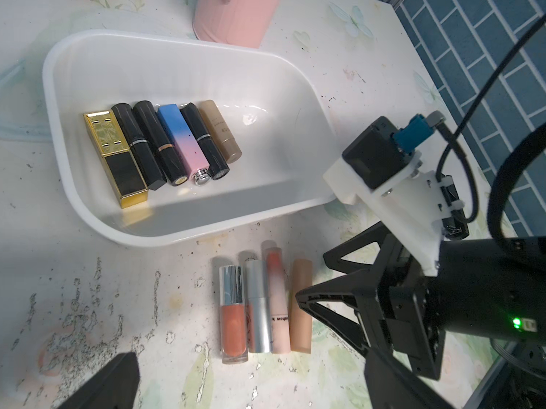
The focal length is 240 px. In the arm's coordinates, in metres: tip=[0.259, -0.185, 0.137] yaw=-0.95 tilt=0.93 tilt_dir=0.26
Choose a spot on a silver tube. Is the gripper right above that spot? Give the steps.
Silver tube: at (258, 307)
Going straight down, the gripper lands at: (184, 337)
Offset right in the picture ≈ 0.059 m
Offset up in the picture ≈ 0.022 m
Picture right, in the arm's axes = (cos(yaw), sin(yaw)) = (cos(-0.95), sin(-0.95)) = (0.582, -0.813)
Picture up, in the arm's axes = (-sin(yaw), cos(yaw)) = (0.813, 0.582)
Move = offset right · picture right + offset up · picture up = 0.059 · (0.582, -0.813) + 0.022 · (0.813, 0.582) = (0.052, -0.035) m
Goal = tip + move = (0.259, -0.185) + (0.052, -0.035) = (0.311, -0.220) m
Distance to move = √(0.052² + (-0.035)²) = 0.063 m
Lined up (within 0.02 m)? 0.063 ≥ 0.02, so no
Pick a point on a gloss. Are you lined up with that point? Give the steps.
Gloss: at (233, 317)
Going straight down, the gripper lands at: (184, 337)
Offset right in the picture ≈ 0.037 m
Offset up in the picture ≈ 0.014 m
Picture right, in the arm's axes = (cos(yaw), sin(yaw)) = (cos(-0.95), sin(-0.95)) = (0.582, -0.813)
Picture up, in the arm's axes = (-sin(yaw), cos(yaw)) = (0.813, 0.582)
Move = offset right · picture right + offset up · picture up = 0.037 · (0.582, -0.813) + 0.014 · (0.813, 0.582) = (0.033, -0.022) m
Goal = tip + move = (0.259, -0.185) + (0.033, -0.022) = (0.292, -0.207) m
Distance to move = √(0.033² + (-0.022)²) = 0.040 m
Lined up (within 0.02 m)? 0.040 ≥ 0.02, so no
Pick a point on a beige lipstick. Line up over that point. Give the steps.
Beige lipstick: at (301, 332)
Going straight down, the gripper lands at: (184, 337)
Offset right in the picture ≈ 0.107 m
Offset up in the picture ≈ 0.002 m
Picture right, in the arm's axes = (cos(yaw), sin(yaw)) = (cos(-0.95), sin(-0.95)) = (0.582, -0.813)
Picture up, in the arm's axes = (-sin(yaw), cos(yaw)) = (0.813, 0.582)
Move = offset right · picture right + offset up · picture up = 0.107 · (0.582, -0.813) + 0.002 · (0.813, 0.582) = (0.064, -0.086) m
Goal = tip + move = (0.259, -0.185) + (0.064, -0.086) = (0.323, -0.271) m
Distance to move = √(0.064² + (-0.086)²) = 0.107 m
Already lined up (within 0.02 m)? 0.107 ≥ 0.02, so no
